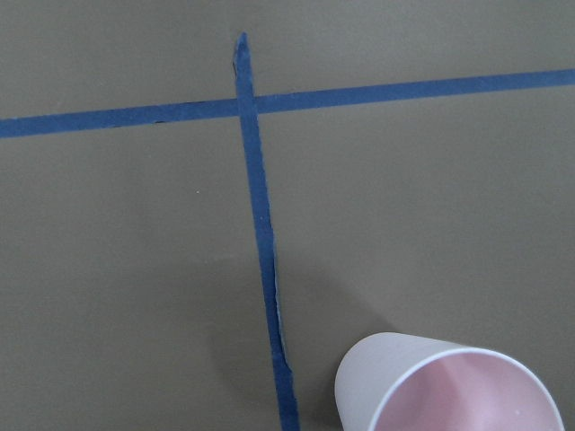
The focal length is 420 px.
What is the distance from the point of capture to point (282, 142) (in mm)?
236

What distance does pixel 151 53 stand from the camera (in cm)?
23.0

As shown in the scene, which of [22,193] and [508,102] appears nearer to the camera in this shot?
[22,193]

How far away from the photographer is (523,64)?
0.260 metres

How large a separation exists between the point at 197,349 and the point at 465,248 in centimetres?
16.3

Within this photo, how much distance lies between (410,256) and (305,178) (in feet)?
0.248

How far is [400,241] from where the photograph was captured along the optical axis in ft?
0.790

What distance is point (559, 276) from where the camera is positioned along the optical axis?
0.252 metres

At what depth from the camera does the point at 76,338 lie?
0.215m

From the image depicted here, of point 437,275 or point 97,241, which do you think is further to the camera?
point 437,275

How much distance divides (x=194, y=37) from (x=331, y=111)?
87 mm

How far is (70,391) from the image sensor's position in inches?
8.36

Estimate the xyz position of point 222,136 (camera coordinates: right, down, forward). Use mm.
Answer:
(-36, -45, 232)

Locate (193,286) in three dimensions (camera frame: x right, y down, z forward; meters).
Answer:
(-0.051, 0.037, 0.224)

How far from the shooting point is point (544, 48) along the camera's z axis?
0.263 metres

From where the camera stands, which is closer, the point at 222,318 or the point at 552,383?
the point at 222,318

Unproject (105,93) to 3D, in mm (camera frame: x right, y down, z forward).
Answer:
(-98, -67, 225)

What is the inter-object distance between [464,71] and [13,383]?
0.304m

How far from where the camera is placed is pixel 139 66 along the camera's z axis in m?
0.229

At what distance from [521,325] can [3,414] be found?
0.286 metres

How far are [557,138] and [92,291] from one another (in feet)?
0.940
